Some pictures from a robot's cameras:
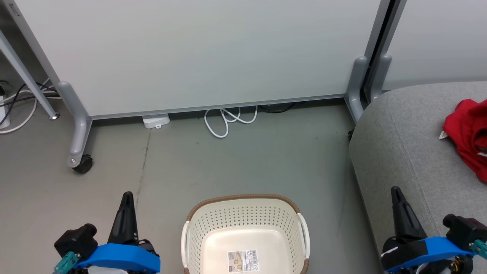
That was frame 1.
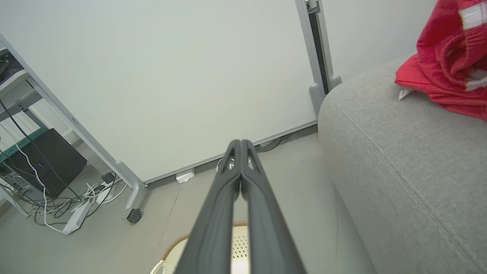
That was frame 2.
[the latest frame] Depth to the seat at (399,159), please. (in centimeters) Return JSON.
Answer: {"value_cm": 22.4}
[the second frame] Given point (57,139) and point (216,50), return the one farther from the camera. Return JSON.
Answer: {"value": "point (57,139)"}
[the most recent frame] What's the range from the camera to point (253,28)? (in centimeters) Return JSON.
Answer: {"value_cm": 59.6}
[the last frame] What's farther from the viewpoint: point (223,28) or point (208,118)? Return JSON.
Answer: {"value": "point (208,118)"}
